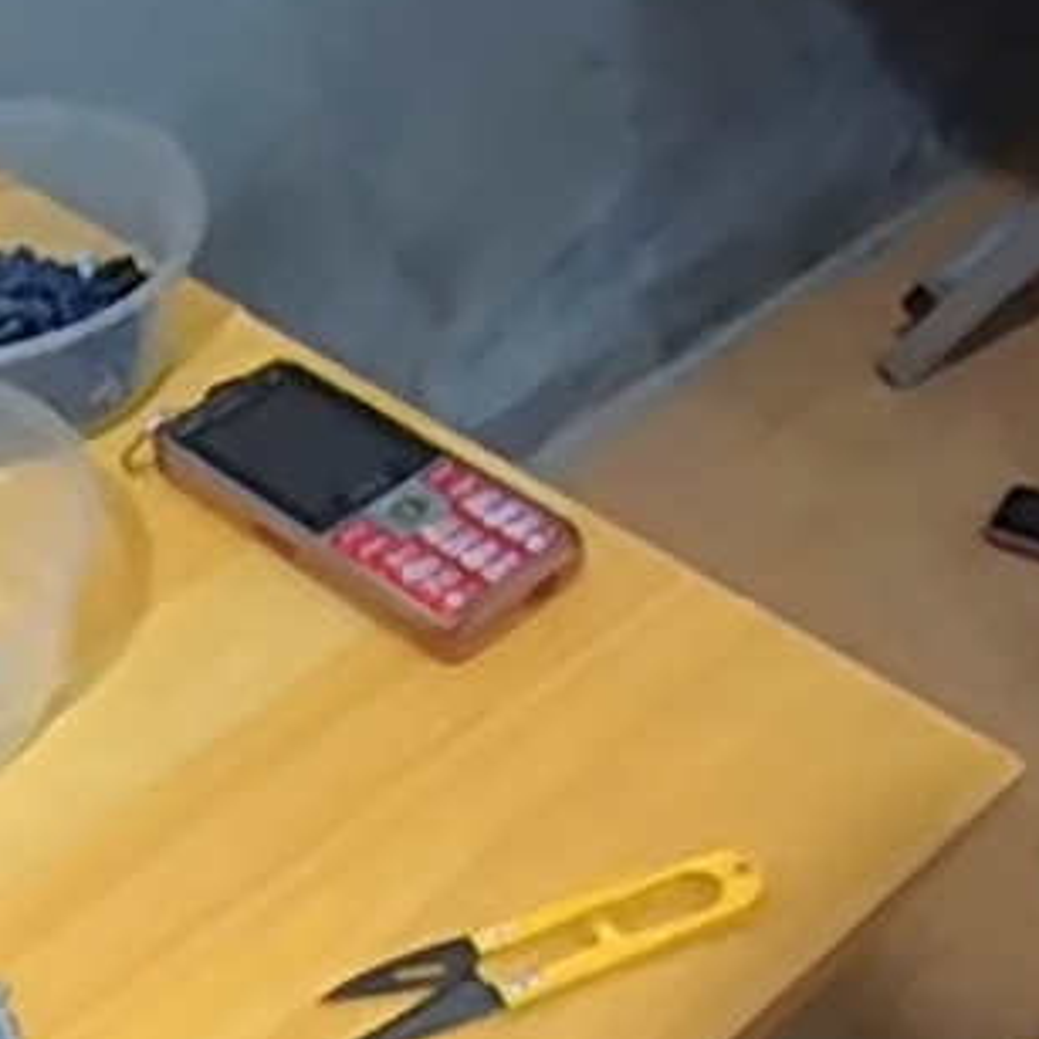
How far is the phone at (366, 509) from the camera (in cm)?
62.2
